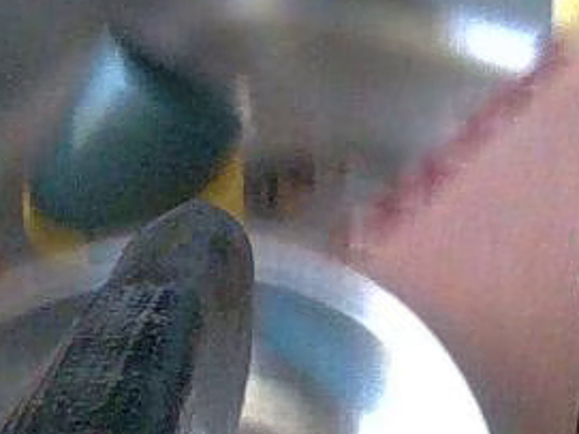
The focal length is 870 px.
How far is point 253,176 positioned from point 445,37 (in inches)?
5.82

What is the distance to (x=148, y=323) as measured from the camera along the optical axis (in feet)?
0.245

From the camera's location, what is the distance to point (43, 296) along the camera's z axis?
183 mm

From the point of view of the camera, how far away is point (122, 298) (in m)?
0.079

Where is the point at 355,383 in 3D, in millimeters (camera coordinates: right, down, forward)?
(13, 31, 163)

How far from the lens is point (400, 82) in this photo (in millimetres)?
518

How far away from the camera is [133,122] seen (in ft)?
1.284

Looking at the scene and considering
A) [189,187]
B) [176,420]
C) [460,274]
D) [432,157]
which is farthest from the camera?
[189,187]

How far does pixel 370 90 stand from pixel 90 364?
1.528ft

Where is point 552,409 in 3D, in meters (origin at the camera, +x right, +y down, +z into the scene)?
(0.051, 0.037, 0.164)

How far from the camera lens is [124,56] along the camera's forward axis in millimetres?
394

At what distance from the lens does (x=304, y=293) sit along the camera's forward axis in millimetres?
163

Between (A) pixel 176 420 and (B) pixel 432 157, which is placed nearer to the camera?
(A) pixel 176 420

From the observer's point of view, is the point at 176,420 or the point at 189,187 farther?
the point at 189,187

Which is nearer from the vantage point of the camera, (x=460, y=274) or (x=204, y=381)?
(x=204, y=381)

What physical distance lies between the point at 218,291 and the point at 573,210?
13.7 cm

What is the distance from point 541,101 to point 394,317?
106 mm

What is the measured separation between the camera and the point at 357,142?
0.497 m

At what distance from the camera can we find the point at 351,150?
1.618 ft

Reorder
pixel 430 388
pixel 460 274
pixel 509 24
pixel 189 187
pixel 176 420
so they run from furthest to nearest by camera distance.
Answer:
1. pixel 509 24
2. pixel 189 187
3. pixel 460 274
4. pixel 430 388
5. pixel 176 420

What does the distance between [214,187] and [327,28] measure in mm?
210

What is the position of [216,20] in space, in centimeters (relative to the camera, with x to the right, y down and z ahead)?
(-5.1, -13.8, 61.1)

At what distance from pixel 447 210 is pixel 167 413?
15.3 centimetres
